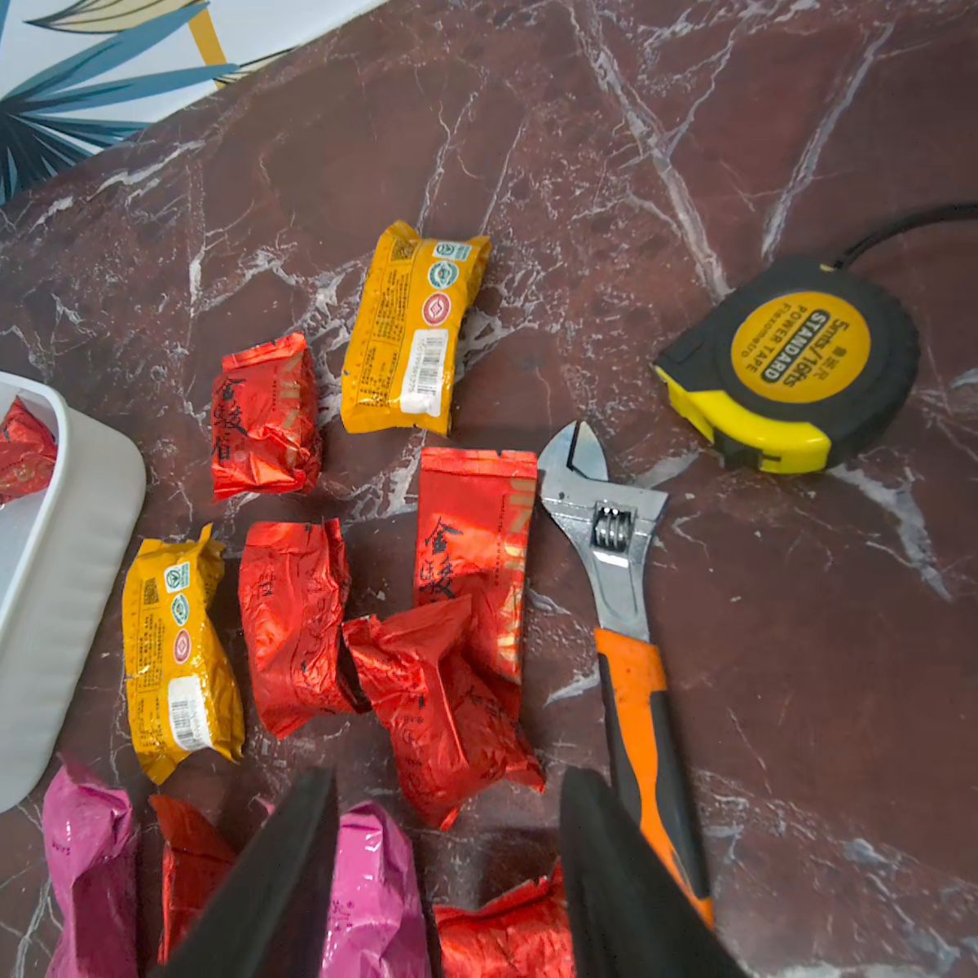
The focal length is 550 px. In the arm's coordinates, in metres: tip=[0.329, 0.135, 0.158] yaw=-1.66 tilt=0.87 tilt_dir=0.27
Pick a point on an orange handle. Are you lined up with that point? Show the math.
Orange handle: pixel (645, 755)
Going straight down, the gripper lands at: (583, 734)
Offset right in the picture ≈ 0.024 m
Offset up in the picture ≈ -0.005 m
Picture right, in the arm's axes = (cos(yaw), sin(yaw)) = (cos(-1.66), sin(-1.66)) = (-0.089, -0.996)
Picture up, in the arm's axes = (-sin(yaw), cos(yaw)) = (0.996, -0.089)
Move = offset right × picture right + offset up × picture up = 0.024 × (-0.089, -0.996) + (-0.005) × (0.996, -0.089) = (-0.007, -0.023) m
Goal = tip + move = (0.329, 0.135) + (-0.007, -0.023) = (0.322, 0.112) m
Length of the move = √((-0.007)² + (-0.023)²) = 0.024 m
Lined up (within 0.02 m)? 0.024 ≥ 0.02, so no
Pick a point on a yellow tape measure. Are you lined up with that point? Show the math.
Yellow tape measure: pixel (791, 375)
Going straight down, the gripper lands at: (583, 734)
Offset right in the picture ≈ 0.086 m
Offset up in the picture ≈ 0.113 m
Picture right, in the arm's axes = (cos(yaw), sin(yaw)) = (cos(-1.66), sin(-1.66)) = (-0.089, -0.996)
Picture up, in the arm's axes = (-sin(yaw), cos(yaw)) = (0.996, -0.089)
Move = offset right × picture right + offset up × picture up = 0.086 × (-0.089, -0.996) + 0.113 × (0.996, -0.089) = (0.105, -0.096) m
Goal = tip + move = (0.329, 0.135) + (0.105, -0.096) = (0.434, 0.039) m
Length of the move = √(0.105² + (-0.096)²) = 0.142 m
Lined up (within 0.02 m)? 0.142 ≥ 0.02, so no
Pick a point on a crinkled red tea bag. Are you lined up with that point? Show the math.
Crinkled red tea bag: pixel (476, 483)
Going straight down, the gripper lands at: (583, 734)
Offset right in the picture ≈ -0.036 m
Offset up in the picture ≈ 0.096 m
Picture right, in the arm's axes = (cos(yaw), sin(yaw)) = (cos(-1.66), sin(-1.66)) = (-0.089, -0.996)
Picture up, in the arm's axes = (-sin(yaw), cos(yaw)) = (0.996, -0.089)
Move = offset right × picture right + offset up × picture up = -0.036 × (-0.089, -0.996) + 0.096 × (0.996, -0.089) = (0.099, 0.027) m
Goal = tip + move = (0.329, 0.135) + (0.099, 0.027) = (0.428, 0.162) m
Length of the move = √(0.099² + 0.027²) = 0.103 m
Lined up (within 0.02 m)? 0.103 ≥ 0.02, so no
